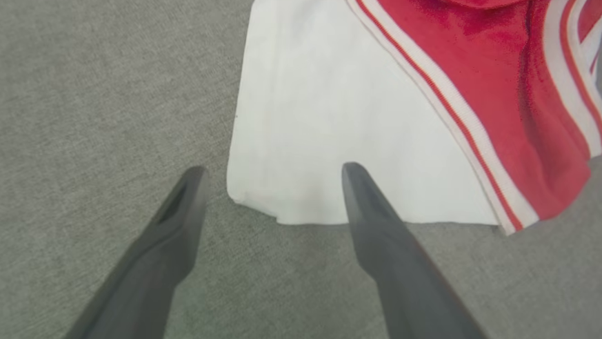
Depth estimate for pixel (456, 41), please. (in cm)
18.4 cm
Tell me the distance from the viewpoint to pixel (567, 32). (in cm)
17.8 cm
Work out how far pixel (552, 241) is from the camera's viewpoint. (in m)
0.165 m
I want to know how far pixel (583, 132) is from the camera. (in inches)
6.7 in
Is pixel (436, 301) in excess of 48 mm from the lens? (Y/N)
Y
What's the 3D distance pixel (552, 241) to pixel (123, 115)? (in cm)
21.5 cm
